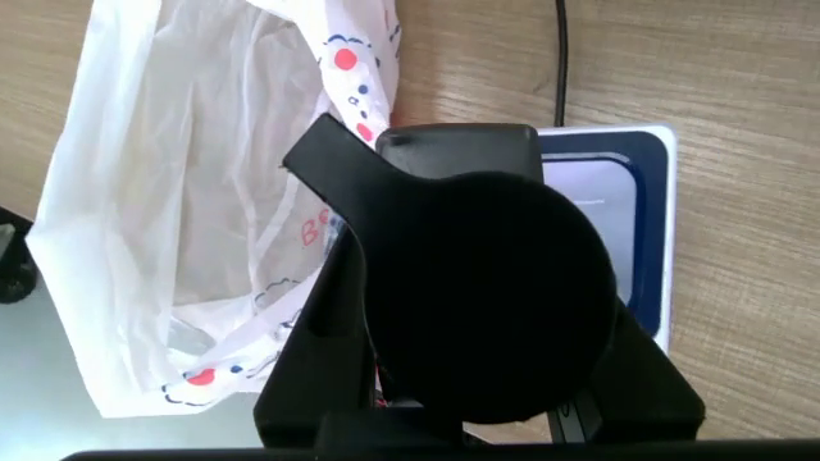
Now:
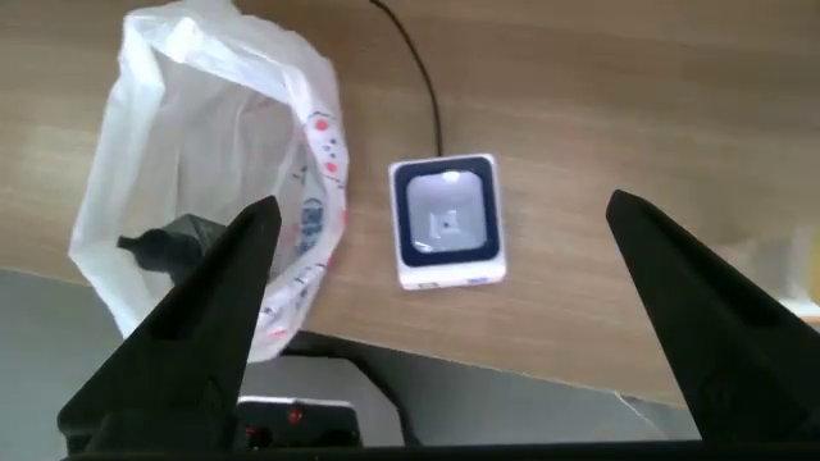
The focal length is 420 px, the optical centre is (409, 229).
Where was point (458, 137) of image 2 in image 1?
[600, 77]
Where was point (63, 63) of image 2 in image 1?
out of view
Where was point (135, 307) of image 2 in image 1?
[81, 326]
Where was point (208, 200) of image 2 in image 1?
[220, 164]
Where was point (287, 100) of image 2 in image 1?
[289, 12]
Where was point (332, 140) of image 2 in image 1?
[362, 87]
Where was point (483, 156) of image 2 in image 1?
[649, 131]
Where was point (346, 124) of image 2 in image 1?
[410, 52]
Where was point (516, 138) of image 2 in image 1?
[725, 82]
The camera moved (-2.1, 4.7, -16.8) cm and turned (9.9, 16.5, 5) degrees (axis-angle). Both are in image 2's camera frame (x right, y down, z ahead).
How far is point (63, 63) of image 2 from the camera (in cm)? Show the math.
In image 1: out of view, so can't triangulate
Depth by eye ≈ 50.0 cm
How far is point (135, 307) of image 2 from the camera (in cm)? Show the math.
In image 1: (81, 326)
Lens distortion: small
With the camera's turn undone = (81, 326) rotated by (-9.9, -16.5, -5) degrees = (-204, 510)
Parallax in x = -204 - 135 = -339 px
Pixels from centre = -204 - 409 = -613 px
Depth = (focal length × move right - pixels from centre × move ahead) / parallax = (420 × (-2.1) - (-613) × (-16.8)) / (-339) = (-882 - 10298.4) / (-339) = -11180.4 / (-339) = 33.0 cm
